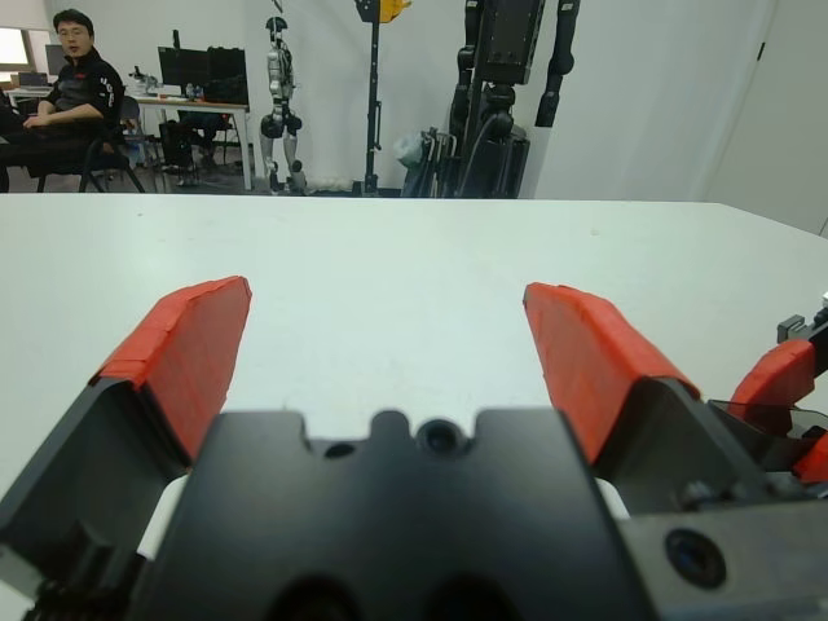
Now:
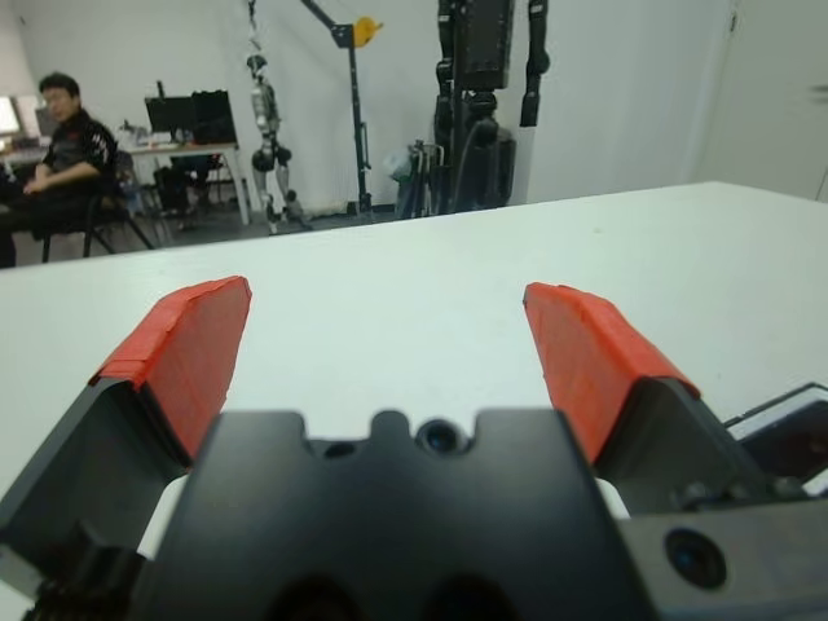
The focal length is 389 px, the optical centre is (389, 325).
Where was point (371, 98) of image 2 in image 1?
[390, 78]
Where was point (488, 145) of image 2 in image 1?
[501, 141]
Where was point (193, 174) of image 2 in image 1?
[200, 131]
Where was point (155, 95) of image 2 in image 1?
[170, 44]
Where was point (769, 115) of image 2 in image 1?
[782, 148]
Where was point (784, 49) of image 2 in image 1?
[807, 84]
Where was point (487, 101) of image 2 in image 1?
[505, 95]
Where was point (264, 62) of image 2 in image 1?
[284, 25]
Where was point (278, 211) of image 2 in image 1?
[282, 180]
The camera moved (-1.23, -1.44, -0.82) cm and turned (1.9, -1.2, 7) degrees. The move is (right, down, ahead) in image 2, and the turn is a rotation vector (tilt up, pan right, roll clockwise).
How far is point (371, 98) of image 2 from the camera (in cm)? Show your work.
Same point in image 1: (390, 78)
Lens distortion: small
Corrected for the turn = (390, 78) rotated by (-1.9, 1.2, -7) degrees = (369, 97)
Parallax in x = 369 - 371 = -2 px, too small to triangulate
Depth ≈ 332.2 cm
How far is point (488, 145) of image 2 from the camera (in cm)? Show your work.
Same point in image 1: (501, 141)
Lens distortion: small
Corrected for the turn = (501, 141) rotated by (-1.9, 1.2, -7) degrees = (486, 143)
Parallax in x = 486 - 488 = -2 px, too small to triangulate
Depth ≈ 221.5 cm
